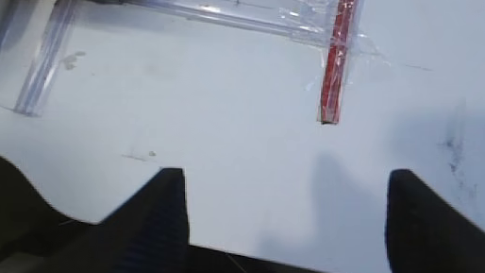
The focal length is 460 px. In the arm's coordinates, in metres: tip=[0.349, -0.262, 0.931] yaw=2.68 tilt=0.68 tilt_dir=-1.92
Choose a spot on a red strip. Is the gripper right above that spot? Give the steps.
Red strip: pixel (346, 5)
Going straight down, the gripper lands at: (306, 211)
Offset right in the picture ≈ 0.026 m
Offset up in the picture ≈ 0.120 m
Picture right, in the arm's axes = (cos(yaw), sin(yaw)) = (cos(2.68), sin(2.68)) = (-0.895, 0.445)
Picture up, in the arm's axes = (-sin(yaw), cos(yaw)) = (-0.445, -0.895)
Move = offset right · picture right + offset up · picture up = 0.026 · (-0.895, 0.445) + 0.120 · (-0.445, -0.895) = (-0.077, -0.096) m
Target = tip + move = (0.349, -0.262) + (-0.077, -0.096) = (0.272, -0.358) m
Length of the move = √((-0.077)² + (-0.096)²) = 0.123 m
Lined up (within 0.02 m)? 0.123 ≥ 0.02, so no
